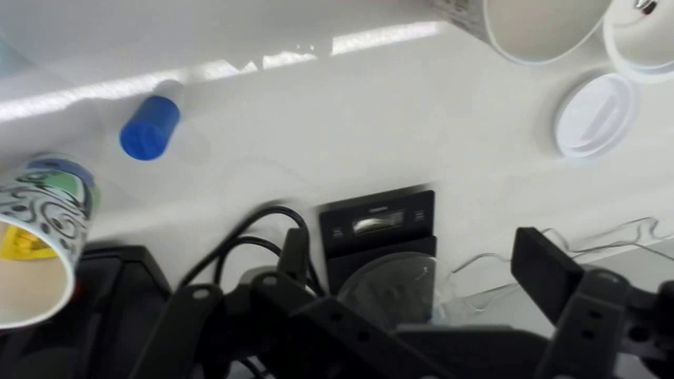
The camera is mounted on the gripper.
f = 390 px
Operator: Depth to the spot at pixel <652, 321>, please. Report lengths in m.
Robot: The spot at pixel <652, 321> appears at a camera distance of 0.111 m.
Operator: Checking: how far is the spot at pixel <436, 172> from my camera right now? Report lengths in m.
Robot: The range from the camera to the spot at pixel <436, 172> is 0.393 m.
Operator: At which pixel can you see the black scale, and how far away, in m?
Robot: <376, 220>, 0.384 m
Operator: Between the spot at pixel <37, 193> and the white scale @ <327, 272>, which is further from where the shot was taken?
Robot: I can't spot any white scale.
